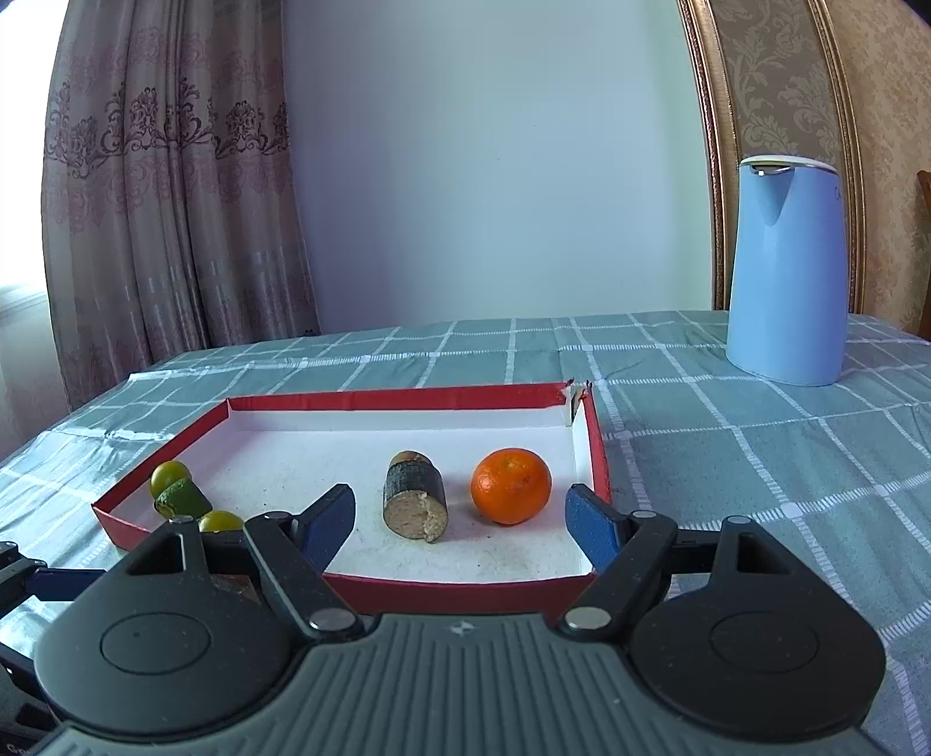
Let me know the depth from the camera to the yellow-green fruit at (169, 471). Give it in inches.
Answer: 10 in
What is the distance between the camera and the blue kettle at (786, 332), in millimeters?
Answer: 340 mm
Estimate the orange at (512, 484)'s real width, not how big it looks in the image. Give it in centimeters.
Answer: 4 cm
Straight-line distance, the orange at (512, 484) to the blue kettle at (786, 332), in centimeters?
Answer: 33 cm
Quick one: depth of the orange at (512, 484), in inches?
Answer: 9 in
